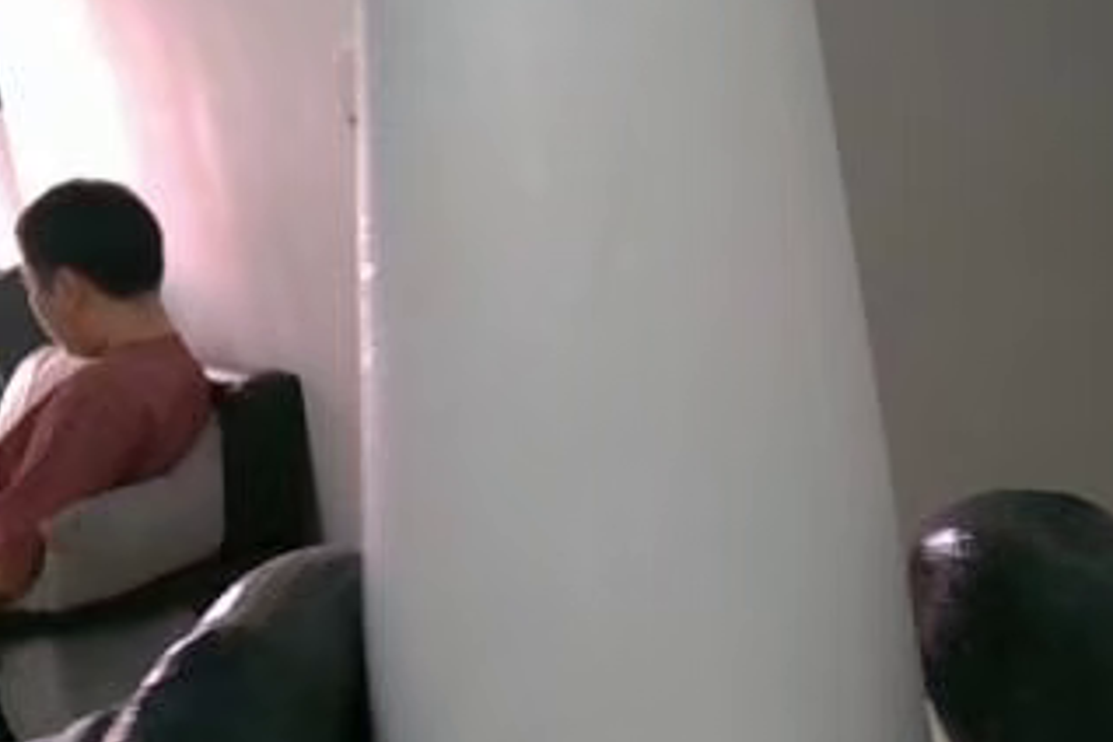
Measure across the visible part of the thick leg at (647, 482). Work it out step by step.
True span ≈ 3.2 cm
Edges: (368, 494), (885, 472)
Span in pixels = √((885 - 368)² + (494 - 472)²) = 517 px
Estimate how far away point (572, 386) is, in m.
0.081
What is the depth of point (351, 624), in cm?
8.5
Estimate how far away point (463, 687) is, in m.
0.078
